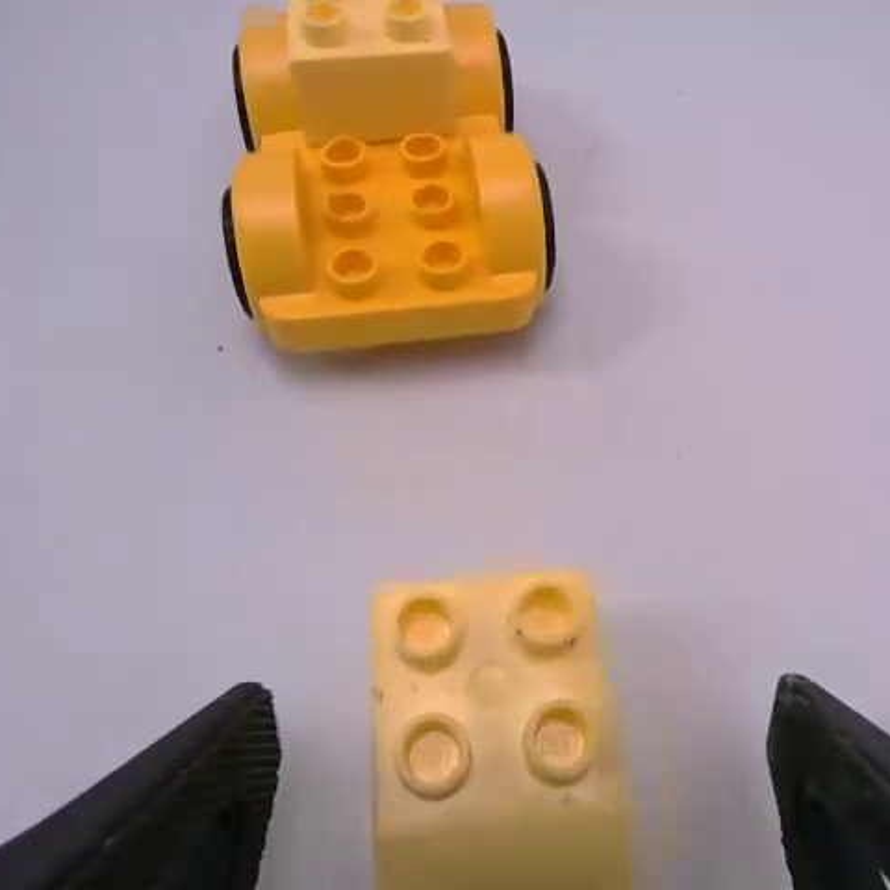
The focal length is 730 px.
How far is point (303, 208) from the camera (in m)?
0.13
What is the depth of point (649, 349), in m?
0.15
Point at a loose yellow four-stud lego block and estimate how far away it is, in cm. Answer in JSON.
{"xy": [497, 744], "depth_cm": 8.9}
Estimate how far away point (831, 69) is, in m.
0.21
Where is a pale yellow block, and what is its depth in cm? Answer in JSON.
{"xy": [375, 84], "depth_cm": 14.3}
